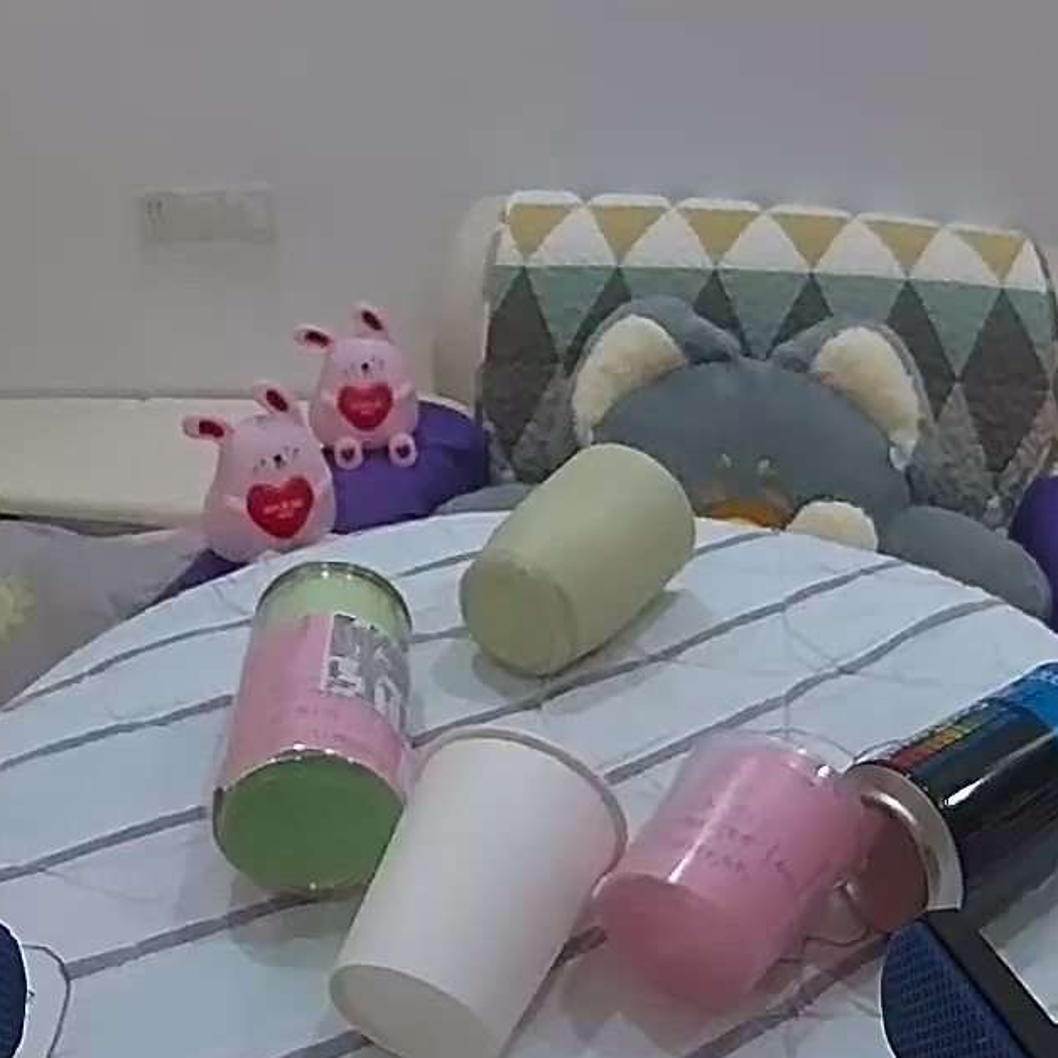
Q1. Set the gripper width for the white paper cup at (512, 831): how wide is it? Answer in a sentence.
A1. It's about 5.7 centimetres across.

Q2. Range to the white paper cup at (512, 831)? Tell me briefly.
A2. Around 29.4 centimetres.

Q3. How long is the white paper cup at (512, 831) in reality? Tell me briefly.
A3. About 10.2 centimetres.

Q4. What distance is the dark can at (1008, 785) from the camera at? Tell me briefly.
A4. 29.0 centimetres, roughly.

